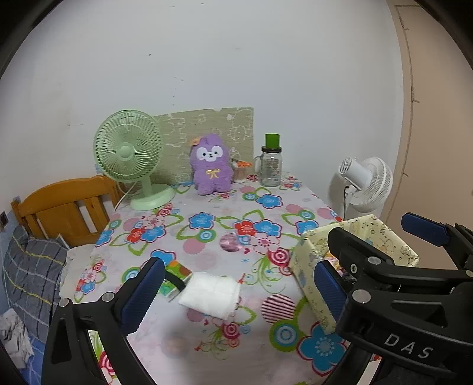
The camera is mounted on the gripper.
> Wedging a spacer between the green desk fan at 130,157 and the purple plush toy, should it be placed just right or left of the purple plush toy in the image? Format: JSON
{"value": "left"}
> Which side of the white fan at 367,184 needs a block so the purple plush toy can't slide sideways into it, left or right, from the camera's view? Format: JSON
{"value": "left"}
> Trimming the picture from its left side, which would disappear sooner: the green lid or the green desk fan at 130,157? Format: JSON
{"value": "the green desk fan"}
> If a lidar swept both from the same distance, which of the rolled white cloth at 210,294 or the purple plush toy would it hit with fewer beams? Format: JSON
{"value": "the rolled white cloth"}
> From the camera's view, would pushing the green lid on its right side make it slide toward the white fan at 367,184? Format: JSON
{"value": "no"}
